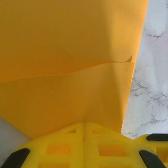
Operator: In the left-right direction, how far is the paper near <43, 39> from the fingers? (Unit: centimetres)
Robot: 1.6 left
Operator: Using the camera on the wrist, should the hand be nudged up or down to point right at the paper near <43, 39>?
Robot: up
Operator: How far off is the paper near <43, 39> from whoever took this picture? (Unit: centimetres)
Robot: 6.7
